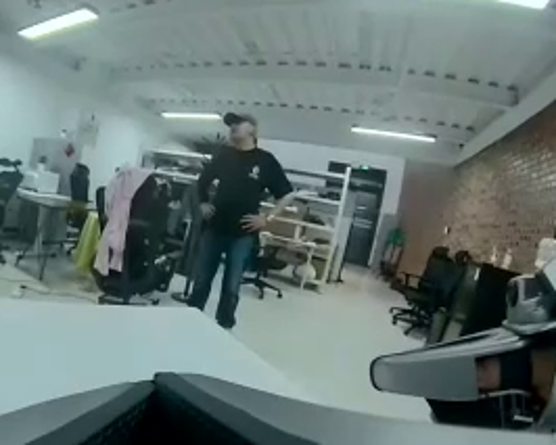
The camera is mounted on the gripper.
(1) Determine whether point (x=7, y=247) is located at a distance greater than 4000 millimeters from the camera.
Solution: No
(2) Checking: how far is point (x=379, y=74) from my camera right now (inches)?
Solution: Roughly 137.3 inches from the viewpoint.
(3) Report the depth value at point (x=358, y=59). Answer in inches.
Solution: Maybe 131.4 inches.
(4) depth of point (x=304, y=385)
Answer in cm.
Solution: The camera is 203.6 centimeters from point (x=304, y=385).
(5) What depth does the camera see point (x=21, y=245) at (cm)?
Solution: The depth is 284.5 centimeters.
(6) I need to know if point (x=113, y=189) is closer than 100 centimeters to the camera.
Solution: No
